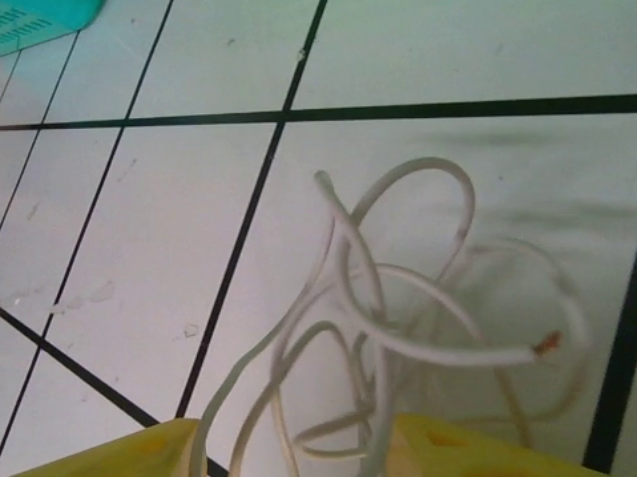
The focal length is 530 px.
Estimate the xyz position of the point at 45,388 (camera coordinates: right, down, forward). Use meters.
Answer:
(-0.107, 0.059, 0.196)

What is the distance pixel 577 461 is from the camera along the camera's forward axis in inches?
3.40

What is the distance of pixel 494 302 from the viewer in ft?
0.34

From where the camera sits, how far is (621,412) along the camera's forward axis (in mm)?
85

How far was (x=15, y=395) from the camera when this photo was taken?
209 mm

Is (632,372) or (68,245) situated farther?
(68,245)

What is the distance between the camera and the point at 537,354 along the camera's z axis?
0.10m

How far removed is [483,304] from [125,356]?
0.393 feet

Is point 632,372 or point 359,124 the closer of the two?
point 632,372

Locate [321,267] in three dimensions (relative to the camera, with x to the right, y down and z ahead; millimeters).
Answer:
(0, 7, 132)

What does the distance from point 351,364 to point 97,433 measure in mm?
100

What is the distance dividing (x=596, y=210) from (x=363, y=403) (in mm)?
59

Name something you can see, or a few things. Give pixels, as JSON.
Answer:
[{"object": "white cable", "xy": [388, 312]}]

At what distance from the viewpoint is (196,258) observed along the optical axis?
0.538ft

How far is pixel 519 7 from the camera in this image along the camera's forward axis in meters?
0.12

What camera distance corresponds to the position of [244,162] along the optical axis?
16.5 cm

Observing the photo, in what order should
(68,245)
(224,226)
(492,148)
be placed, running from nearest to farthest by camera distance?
(492,148) < (224,226) < (68,245)

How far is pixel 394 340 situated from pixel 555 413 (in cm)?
3.1
